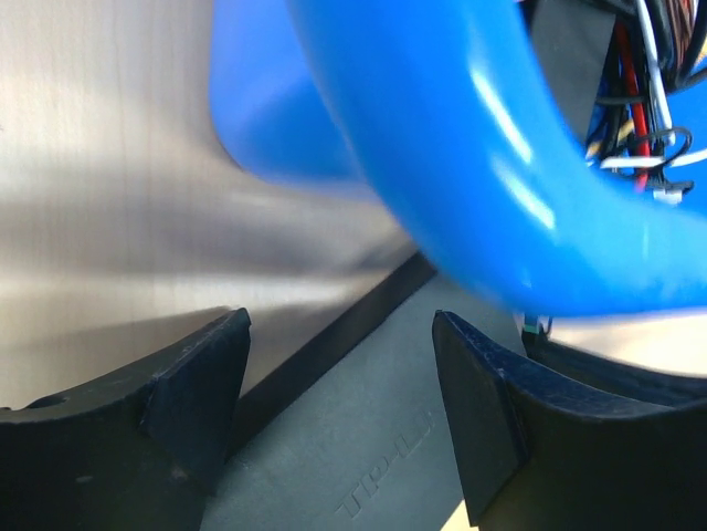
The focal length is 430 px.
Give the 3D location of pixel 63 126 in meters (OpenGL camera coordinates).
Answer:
(-0.078, 0.038, -0.113)

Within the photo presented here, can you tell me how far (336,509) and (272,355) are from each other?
5.6 cm

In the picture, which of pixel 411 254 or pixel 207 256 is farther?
pixel 411 254

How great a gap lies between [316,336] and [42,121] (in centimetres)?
10.7

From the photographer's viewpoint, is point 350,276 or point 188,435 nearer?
point 188,435

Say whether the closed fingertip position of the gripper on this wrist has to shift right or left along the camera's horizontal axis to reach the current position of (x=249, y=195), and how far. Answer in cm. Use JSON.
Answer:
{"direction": "left", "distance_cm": 3.0}

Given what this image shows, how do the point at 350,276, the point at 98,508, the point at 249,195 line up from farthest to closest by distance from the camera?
the point at 350,276, the point at 249,195, the point at 98,508

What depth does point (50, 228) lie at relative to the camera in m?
0.114

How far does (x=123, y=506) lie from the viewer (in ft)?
0.235

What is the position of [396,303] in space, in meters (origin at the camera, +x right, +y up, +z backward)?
(0.015, -0.012, -0.163)

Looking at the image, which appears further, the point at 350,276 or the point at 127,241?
the point at 350,276

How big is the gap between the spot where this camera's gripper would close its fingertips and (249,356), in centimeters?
3.4

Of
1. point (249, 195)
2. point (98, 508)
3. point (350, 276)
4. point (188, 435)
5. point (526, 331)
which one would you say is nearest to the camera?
point (98, 508)

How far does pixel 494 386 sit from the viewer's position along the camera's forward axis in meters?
0.083

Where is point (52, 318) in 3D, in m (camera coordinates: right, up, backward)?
(-0.082, -0.013, -0.116)

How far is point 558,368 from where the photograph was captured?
0.735 feet

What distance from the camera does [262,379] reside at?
0.153 m

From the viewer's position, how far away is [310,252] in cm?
16.2

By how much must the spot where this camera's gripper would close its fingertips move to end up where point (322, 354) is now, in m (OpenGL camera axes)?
(-0.006, -0.013, -0.001)

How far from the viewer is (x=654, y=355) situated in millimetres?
370

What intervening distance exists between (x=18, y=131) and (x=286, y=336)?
0.098m

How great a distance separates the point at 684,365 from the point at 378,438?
40.4 centimetres

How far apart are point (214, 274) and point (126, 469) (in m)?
0.077

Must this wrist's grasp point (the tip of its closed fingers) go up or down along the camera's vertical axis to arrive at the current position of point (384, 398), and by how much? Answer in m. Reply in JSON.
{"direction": "down", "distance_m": 0.029}

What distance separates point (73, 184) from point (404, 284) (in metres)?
0.115

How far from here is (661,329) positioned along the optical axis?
14.75 inches

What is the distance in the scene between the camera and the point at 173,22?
0.420 feet
